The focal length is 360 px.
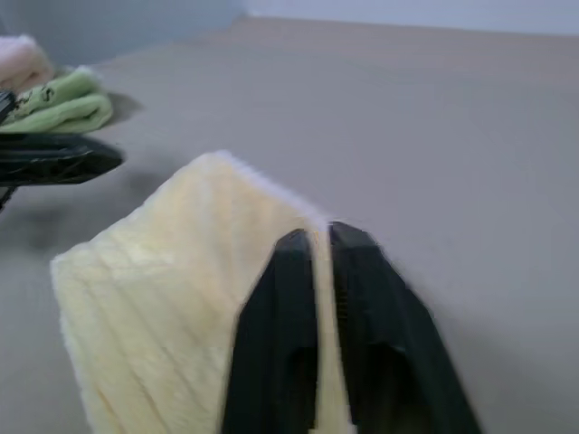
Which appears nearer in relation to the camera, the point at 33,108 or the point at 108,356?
the point at 108,356

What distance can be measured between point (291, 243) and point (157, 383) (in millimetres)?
91

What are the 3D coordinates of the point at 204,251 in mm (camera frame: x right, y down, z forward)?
(-38, 17, 169)

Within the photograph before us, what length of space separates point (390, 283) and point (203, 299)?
0.107m

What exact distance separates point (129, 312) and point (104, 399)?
0.122ft

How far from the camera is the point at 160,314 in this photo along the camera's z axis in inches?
6.24

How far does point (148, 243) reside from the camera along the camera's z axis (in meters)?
0.186

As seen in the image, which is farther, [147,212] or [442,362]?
[147,212]

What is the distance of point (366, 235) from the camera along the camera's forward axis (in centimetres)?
8.8

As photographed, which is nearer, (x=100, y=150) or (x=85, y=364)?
(x=85, y=364)

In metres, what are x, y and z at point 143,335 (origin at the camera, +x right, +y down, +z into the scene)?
(-0.061, 0.051, 0.152)

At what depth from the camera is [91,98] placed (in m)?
0.401

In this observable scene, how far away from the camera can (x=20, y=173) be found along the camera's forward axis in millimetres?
192

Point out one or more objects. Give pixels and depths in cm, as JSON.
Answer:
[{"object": "yellow cloth", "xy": [162, 289], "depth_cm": 16.7}]

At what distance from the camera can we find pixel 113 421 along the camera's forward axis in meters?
0.128

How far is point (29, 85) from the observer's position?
1.351ft

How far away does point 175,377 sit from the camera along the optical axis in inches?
5.32

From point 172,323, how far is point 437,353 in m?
0.121
